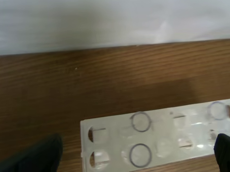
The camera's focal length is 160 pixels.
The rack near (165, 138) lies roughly 0.08 meters from the fingertips.
